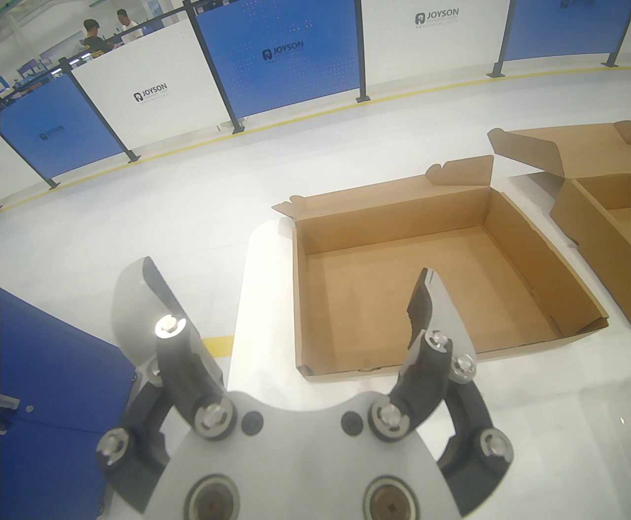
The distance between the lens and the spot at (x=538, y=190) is 0.41 meters.
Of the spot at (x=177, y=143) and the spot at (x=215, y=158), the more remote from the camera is the spot at (x=177, y=143).
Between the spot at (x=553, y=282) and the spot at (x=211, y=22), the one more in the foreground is the spot at (x=553, y=282).
